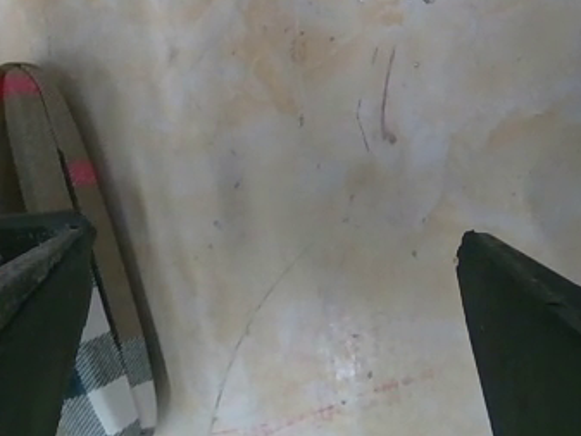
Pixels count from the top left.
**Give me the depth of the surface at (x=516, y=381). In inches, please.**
4.6 in

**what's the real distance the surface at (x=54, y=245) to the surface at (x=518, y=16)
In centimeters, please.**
12.5 cm

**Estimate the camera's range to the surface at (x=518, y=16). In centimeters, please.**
17.0 cm

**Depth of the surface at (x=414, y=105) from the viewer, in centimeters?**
19.0 cm

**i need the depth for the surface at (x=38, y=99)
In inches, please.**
9.7 in

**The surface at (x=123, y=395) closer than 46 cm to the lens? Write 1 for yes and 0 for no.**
1

